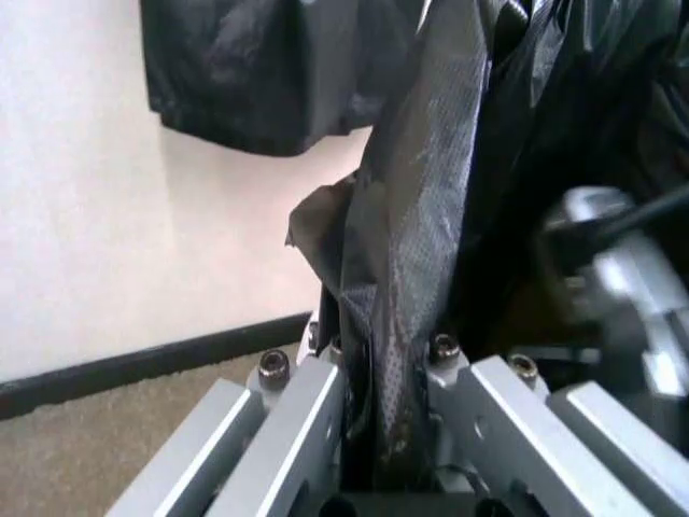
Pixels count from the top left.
In this image, the depth of the point at (435, 365) is roughly 9.3cm.
In this image, the depth of the point at (329, 388) is roughly 8.3cm.
The z-distance from the camera to the point at (170, 148) is 36.9cm.
Along the camera's viewing axis, the point at (59, 333) is 43.2cm out.
Along the camera's viewing axis, the point at (37, 302) is 39.7cm out.
A straight line from the point at (59, 333) to the point at (329, 388) would be 49.7cm long.
The actual distance between the point at (213, 264) and the point at (137, 260) is close to 9.2cm.
The depth of the point at (137, 260) is 42.4cm.
